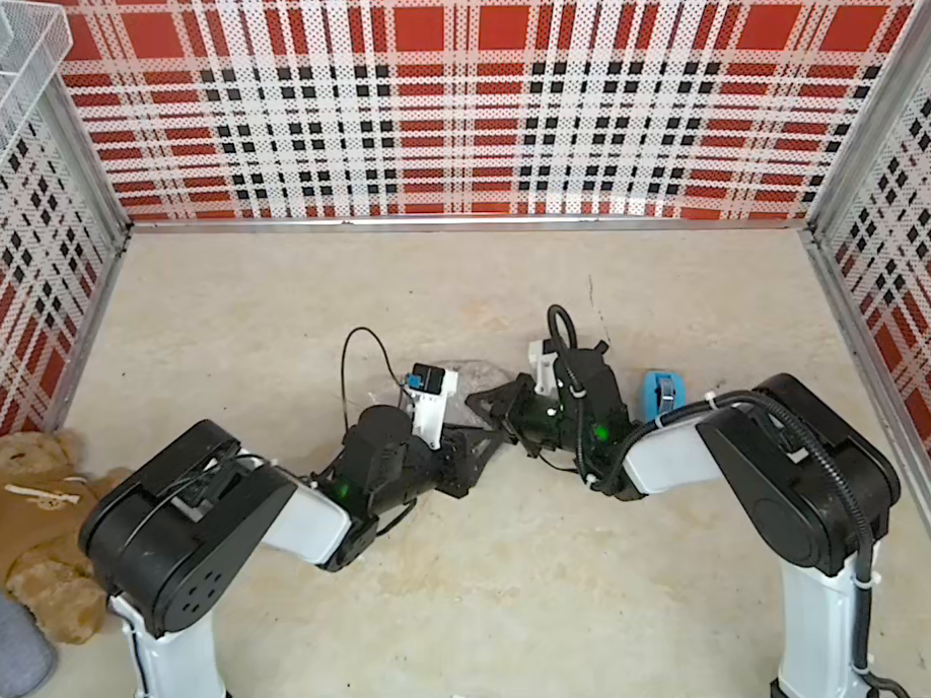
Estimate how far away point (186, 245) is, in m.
1.248
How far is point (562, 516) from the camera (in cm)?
91.8
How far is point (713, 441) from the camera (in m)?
0.574
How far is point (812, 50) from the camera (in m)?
1.039
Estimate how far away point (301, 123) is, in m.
1.146
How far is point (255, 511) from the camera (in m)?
0.515
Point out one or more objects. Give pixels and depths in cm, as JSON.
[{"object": "brown teddy bear", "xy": [21, 479], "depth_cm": 85.1}, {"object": "grey cloth pouch", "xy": [7, 641], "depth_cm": 80.3}]
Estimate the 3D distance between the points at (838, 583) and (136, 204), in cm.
112.7
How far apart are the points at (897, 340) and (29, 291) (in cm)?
123.8
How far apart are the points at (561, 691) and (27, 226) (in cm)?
90.2
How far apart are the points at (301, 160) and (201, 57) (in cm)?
22.4
